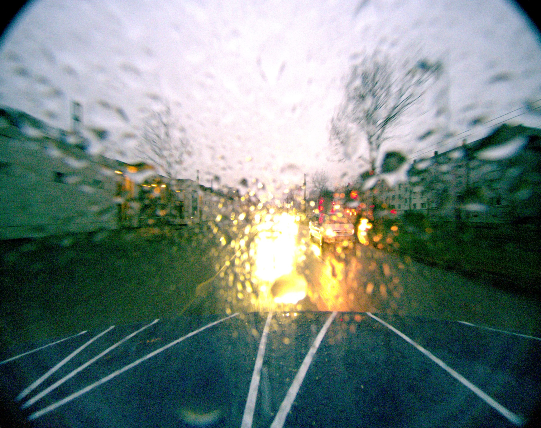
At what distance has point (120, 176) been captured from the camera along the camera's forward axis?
1572cm

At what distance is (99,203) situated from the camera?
13572 millimetres

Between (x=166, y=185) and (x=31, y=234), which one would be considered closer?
(x=31, y=234)

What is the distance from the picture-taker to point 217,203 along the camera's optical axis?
137 feet

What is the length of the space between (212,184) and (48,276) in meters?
40.1

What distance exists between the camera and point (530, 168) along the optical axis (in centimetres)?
3055

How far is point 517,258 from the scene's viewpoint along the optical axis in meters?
5.83

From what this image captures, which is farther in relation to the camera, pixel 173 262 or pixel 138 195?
pixel 138 195

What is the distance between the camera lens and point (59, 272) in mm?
5255

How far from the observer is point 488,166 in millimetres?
33357

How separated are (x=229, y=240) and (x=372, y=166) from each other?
947cm

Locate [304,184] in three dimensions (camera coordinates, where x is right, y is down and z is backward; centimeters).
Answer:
(578, -558, -3333)

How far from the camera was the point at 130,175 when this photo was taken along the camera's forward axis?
1668 cm

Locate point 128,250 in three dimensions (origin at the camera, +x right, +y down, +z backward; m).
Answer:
(-6.14, 1.49, -8.14)

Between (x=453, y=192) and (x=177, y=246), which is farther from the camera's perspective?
(x=453, y=192)

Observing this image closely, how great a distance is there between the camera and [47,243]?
30.9ft

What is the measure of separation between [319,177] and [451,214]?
36047 mm

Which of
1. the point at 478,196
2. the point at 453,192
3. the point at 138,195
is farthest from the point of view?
the point at 453,192

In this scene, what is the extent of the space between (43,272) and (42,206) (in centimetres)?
824

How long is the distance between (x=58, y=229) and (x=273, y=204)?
517 inches

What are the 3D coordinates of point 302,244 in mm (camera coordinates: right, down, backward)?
(1656, 1518, -10247)

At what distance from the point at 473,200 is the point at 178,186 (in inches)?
2007

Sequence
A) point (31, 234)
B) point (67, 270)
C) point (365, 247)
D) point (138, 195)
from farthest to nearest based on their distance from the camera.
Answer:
point (138, 195)
point (31, 234)
point (365, 247)
point (67, 270)
